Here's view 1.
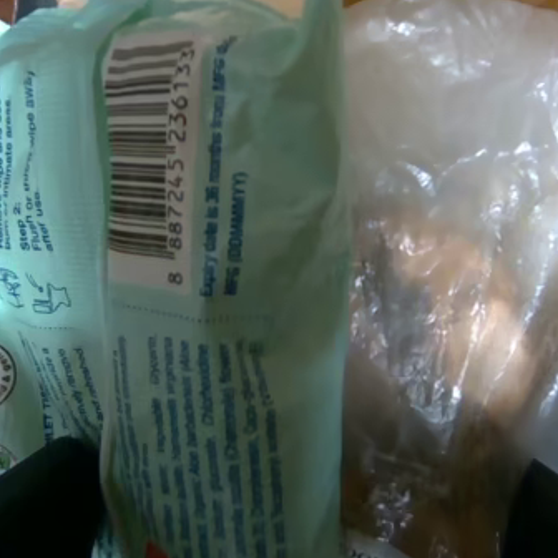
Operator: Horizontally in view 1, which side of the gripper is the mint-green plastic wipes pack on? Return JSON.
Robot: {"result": "left"}
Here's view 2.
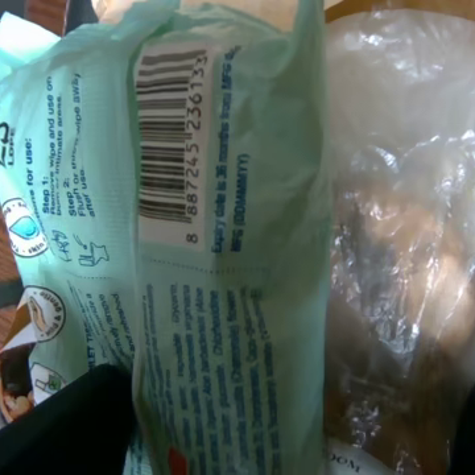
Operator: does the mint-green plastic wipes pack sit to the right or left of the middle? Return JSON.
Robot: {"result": "left"}
